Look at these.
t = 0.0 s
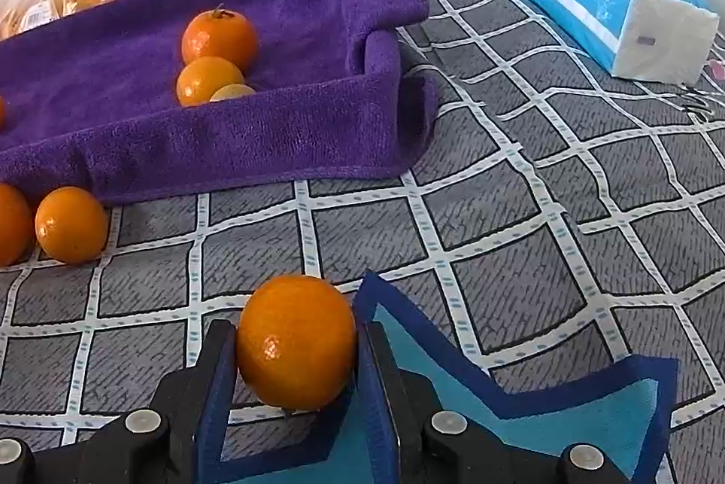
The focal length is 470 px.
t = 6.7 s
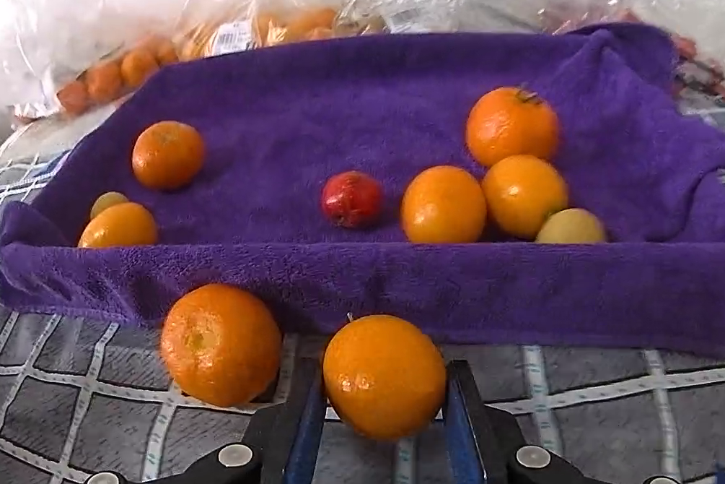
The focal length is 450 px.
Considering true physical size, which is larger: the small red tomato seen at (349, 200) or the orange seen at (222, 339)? The orange.
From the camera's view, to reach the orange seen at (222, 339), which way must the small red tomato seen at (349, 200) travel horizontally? Left.
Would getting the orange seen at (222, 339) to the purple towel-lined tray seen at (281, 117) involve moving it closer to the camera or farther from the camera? Farther.
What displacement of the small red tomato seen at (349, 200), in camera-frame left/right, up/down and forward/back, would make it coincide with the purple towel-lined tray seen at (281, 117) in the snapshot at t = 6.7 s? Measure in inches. Left by 2.0 in; up by 2.6 in; forward by 3.6 in.
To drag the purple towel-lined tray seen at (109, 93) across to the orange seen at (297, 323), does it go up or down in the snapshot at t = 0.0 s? Down.
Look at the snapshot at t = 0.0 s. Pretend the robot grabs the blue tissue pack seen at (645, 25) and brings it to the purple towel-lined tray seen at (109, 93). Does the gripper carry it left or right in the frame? Left.
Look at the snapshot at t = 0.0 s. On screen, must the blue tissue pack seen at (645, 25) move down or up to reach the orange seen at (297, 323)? Down.
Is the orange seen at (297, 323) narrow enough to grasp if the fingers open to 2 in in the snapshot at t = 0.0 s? Yes.
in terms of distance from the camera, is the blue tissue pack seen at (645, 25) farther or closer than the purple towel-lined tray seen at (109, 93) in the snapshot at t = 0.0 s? Closer.
